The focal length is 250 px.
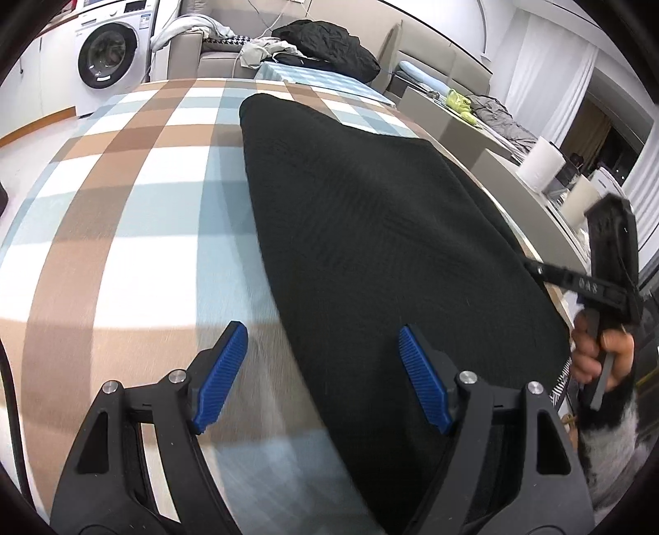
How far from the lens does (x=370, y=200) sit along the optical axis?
0.186 meters

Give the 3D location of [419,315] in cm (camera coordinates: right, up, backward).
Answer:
(5.9, -3.4, -14.5)

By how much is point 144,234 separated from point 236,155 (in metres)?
0.141

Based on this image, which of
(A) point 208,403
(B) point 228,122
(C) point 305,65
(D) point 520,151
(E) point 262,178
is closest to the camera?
(A) point 208,403

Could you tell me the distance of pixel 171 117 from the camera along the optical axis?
0.278 meters

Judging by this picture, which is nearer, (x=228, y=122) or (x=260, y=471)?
(x=260, y=471)

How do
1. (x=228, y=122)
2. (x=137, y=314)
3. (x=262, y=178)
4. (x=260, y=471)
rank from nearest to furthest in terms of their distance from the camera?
1. (x=260, y=471)
2. (x=137, y=314)
3. (x=262, y=178)
4. (x=228, y=122)

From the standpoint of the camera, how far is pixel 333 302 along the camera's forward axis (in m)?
0.143

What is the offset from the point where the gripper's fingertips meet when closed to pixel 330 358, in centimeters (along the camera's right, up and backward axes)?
(0.4, -1.7, 0.4)

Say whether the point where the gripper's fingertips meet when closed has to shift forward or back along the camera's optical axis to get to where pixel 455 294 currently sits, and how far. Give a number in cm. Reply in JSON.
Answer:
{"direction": "forward", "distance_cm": 2.8}

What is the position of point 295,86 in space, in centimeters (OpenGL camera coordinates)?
(-6.9, 42.4, -51.3)

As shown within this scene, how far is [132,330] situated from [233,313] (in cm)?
6.8

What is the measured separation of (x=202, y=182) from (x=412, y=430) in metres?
0.250

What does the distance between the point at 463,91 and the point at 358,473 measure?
397.5cm

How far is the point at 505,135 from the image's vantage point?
6.713 feet

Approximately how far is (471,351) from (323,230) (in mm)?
127

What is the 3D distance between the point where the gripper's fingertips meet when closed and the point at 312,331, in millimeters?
8

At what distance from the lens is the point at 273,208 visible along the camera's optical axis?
0.565 ft

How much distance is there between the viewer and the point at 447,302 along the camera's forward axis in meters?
0.154

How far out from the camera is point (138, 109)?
0.913 feet

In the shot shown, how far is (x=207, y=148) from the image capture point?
24.7cm

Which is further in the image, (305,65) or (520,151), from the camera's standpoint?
(520,151)

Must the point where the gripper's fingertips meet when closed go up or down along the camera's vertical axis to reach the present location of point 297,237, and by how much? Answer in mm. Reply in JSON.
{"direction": "up", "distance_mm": 50}

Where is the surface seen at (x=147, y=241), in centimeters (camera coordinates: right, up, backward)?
(-13.0, 1.4, -15.5)

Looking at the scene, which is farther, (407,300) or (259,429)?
(407,300)

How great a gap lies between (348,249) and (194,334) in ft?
0.355

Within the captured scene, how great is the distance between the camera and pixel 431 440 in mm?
101
